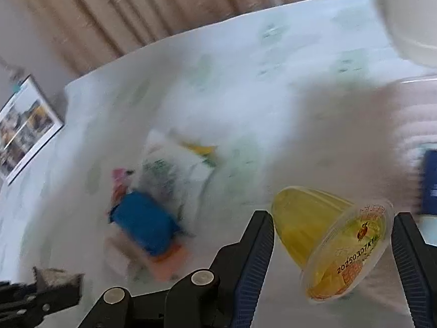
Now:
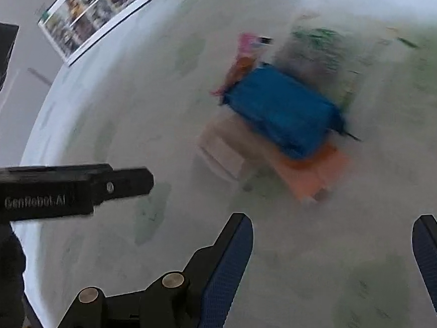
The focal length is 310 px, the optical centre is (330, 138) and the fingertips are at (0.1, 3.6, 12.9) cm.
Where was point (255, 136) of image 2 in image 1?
[133, 243]
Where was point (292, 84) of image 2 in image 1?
[146, 204]
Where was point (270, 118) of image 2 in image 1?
[136, 231]
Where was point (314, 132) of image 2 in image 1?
[160, 238]
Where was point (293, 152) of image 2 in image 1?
[150, 253]
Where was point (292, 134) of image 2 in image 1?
[149, 241]
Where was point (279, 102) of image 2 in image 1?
[139, 219]
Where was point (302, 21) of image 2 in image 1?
[150, 154]
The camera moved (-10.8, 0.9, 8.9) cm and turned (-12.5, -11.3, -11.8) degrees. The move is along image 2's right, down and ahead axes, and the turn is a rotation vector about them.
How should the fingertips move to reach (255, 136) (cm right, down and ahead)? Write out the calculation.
In image 1: (133, 243)
Lens distortion: too large to triangulate
Depth by eye ≈ 23.5 cm
Right of the camera ≈ -5.9 cm
Down from the camera ≈ -0.1 cm
From the fingertips = (right, down, depth) - fingertips = (-5.9, -0.1, 23.5) - (0.1, 3.6, 12.9) = (-6.0, -3.7, 10.6) cm
If I closed now, would that point be between the fingertips? no
